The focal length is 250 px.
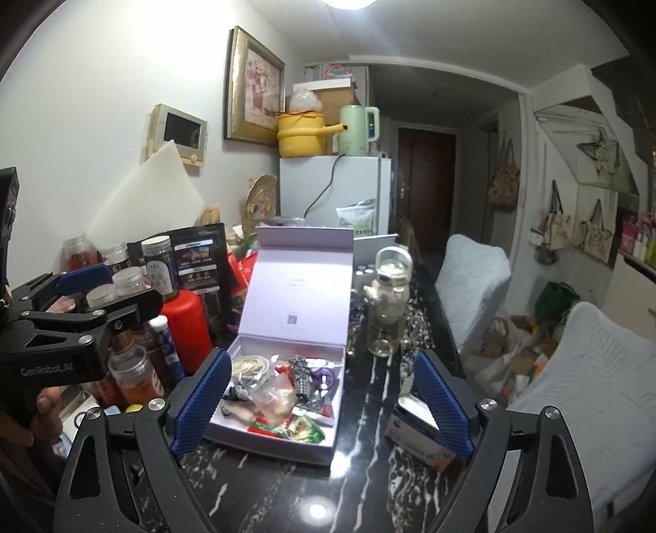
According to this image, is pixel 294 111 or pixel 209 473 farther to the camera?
pixel 294 111

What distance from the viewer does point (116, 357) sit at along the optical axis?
0.301 meters

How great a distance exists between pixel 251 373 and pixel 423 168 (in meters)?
3.881

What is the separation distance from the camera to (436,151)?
320.8 cm

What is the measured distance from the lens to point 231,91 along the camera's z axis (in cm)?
67.5

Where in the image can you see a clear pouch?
[276,400]

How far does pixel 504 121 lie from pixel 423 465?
2626 millimetres

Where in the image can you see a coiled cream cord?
(249, 363)

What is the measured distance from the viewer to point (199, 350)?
45.1 centimetres

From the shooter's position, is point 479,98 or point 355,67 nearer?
point 355,67

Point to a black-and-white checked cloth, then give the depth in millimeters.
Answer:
[301,375], 404 millimeters

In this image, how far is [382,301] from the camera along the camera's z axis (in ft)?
1.786

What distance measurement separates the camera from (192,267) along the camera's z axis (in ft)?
1.621

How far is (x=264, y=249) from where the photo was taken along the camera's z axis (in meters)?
0.592

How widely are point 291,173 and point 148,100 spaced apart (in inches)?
29.69

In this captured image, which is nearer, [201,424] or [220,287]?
[201,424]

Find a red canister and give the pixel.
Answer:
[187,324]

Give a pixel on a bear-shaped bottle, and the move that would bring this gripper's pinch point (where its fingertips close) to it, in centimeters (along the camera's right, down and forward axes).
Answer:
(390,295), offset (15.6, 0.2, 45.0)

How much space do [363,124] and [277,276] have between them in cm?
84.7

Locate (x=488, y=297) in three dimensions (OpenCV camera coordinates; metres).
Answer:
(0.386, 0.043, 0.500)

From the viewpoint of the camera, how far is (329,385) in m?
0.395

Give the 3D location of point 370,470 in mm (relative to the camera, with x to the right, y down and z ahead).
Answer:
(69, 275, 282)

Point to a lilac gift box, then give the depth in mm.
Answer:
(271, 441), 284 mm
